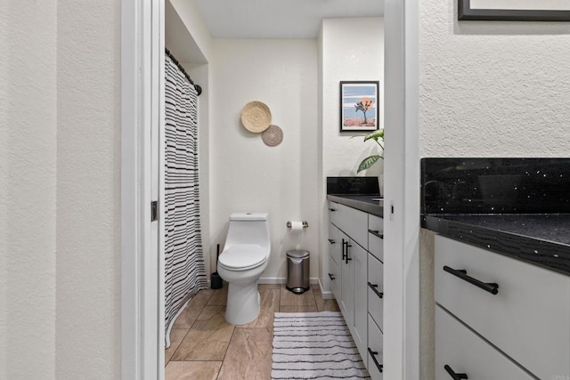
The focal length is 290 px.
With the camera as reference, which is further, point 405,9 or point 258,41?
point 258,41

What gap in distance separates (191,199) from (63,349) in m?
1.63

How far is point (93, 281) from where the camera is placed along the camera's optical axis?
86 centimetres

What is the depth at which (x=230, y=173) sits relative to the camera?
2926mm

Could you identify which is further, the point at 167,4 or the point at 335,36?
the point at 335,36

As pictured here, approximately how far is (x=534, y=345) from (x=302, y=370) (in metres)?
1.32

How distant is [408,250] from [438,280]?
11 centimetres

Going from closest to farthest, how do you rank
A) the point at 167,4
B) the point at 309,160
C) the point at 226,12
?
1. the point at 167,4
2. the point at 226,12
3. the point at 309,160

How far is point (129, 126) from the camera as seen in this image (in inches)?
33.0

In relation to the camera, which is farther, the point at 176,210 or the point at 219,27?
the point at 219,27

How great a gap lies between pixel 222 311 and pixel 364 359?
1.25 meters

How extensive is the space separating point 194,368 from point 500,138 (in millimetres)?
1756

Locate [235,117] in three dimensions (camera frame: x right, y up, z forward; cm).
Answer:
(-49, 72, 292)

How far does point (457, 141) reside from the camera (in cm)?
87

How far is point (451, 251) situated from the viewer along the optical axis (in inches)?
29.3

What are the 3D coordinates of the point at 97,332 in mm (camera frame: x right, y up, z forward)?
(-550, -418, 860)

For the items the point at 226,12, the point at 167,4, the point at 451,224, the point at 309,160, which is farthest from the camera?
the point at 309,160

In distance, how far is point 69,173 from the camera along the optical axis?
856mm

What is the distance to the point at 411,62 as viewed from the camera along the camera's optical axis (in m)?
0.84

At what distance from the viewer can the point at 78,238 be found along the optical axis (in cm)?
86

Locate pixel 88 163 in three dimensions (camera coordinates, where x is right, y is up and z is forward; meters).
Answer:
(-0.57, 0.08, 0.85)

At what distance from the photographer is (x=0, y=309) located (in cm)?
74

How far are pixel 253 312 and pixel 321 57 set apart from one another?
2.24 metres
